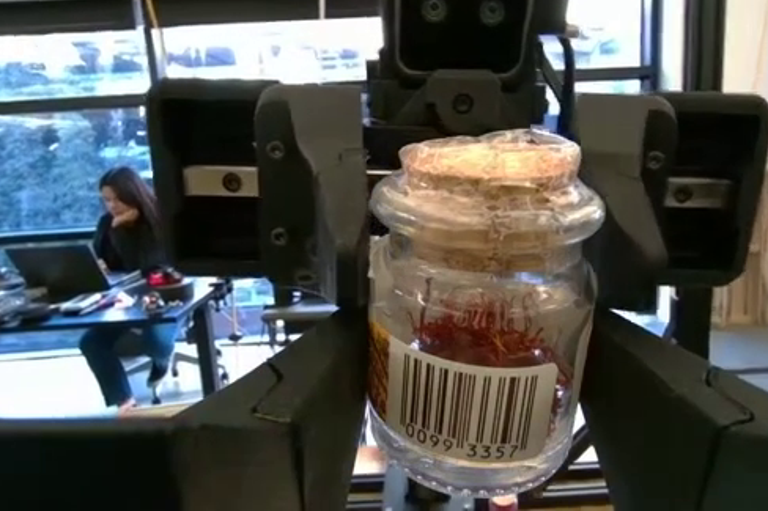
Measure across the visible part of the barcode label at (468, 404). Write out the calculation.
Actual span ≈ 2.8 cm
Opposite edges: (387, 392), (550, 418)
Span in pixels = √((550 - 387)² + (418 - 392)²) = 165 px
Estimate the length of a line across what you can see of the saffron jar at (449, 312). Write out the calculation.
Actual span ≈ 3.7 cm
Opposite edges: (371, 312), (591, 314)
Span in pixels = √((591 - 371)² + (314 - 312)²) = 220 px
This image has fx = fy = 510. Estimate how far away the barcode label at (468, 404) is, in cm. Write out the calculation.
Distance from the camera = focal length · actual span / span in pixels = 510 · 2.8 / 165 = 8.7 cm
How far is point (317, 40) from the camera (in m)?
3.285
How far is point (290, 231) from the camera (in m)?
0.147
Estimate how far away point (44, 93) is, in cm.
330.3
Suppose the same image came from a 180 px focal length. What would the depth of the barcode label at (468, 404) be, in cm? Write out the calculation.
Distance from the camera = focal length · actual span / span in pixels = 180 · 2.8 / 165 = 3.1 cm
